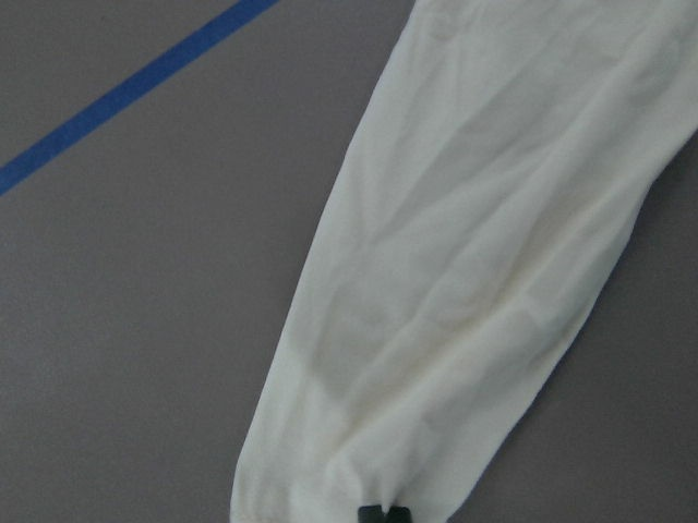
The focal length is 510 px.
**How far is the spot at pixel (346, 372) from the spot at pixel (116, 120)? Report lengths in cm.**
13.1 centimetres

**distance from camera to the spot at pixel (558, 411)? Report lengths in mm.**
168 millimetres

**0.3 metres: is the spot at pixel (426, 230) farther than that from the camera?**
No

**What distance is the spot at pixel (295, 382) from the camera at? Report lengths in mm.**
173 millimetres

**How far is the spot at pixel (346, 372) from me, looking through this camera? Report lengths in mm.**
171 millimetres

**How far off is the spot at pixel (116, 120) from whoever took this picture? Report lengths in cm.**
19.7 centimetres

